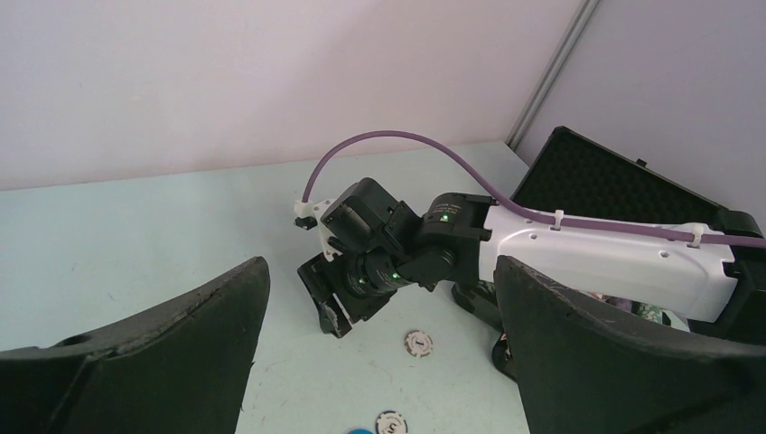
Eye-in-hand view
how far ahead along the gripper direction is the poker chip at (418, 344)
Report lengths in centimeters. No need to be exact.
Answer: 14 cm
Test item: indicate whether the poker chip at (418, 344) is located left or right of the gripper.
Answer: right
